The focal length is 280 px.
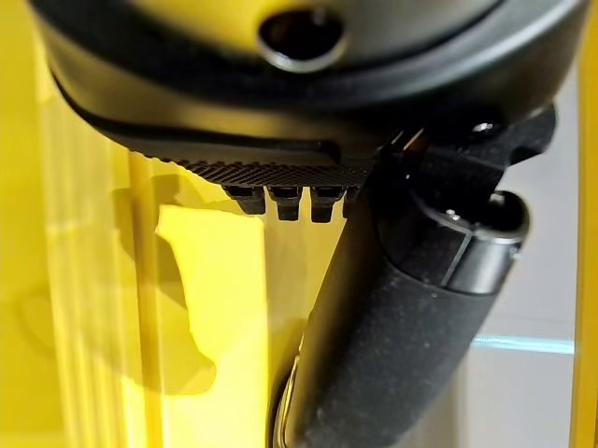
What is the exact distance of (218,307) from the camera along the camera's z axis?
0.180m

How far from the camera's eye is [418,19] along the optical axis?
0.123 feet

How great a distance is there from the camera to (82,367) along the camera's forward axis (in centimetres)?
14.2

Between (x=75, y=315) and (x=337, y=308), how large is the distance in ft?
0.479

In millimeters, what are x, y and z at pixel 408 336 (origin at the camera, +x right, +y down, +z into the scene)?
(21, 22, 61)

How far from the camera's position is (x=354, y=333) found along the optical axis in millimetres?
64

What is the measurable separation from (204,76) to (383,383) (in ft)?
0.236

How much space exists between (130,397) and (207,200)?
0.388ft

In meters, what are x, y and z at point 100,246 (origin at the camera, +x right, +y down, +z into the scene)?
(-0.111, 0.006, 0.145)

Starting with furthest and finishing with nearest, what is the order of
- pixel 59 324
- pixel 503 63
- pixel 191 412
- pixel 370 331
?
pixel 191 412
pixel 59 324
pixel 370 331
pixel 503 63

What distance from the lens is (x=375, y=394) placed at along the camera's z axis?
6.7cm

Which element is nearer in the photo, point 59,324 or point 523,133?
point 523,133

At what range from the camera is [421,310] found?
0.192 ft

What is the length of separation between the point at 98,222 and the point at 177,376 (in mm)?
99

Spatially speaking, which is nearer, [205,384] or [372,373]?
[372,373]

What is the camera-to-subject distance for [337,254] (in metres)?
0.071

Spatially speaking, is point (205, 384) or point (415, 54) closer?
point (415, 54)

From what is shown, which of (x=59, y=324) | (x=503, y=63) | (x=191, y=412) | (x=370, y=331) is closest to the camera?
(x=503, y=63)

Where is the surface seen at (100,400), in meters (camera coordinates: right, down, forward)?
(-0.113, 0.087, 0.146)

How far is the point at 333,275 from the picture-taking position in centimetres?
7.1

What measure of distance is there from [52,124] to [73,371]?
0.126 metres

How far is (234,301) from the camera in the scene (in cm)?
18.6

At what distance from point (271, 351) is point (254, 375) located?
0.027 metres
